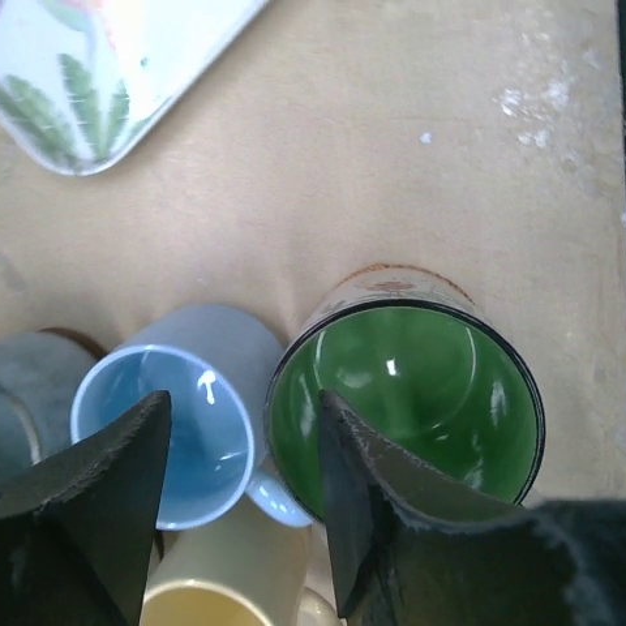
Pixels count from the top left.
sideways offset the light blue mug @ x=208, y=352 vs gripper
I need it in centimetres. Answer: Maybe 2.0 centimetres to the left.
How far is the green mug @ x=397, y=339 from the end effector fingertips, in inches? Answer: It's 6.4 inches.
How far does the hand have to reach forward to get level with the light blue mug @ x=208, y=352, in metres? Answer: Approximately 0.061 metres.
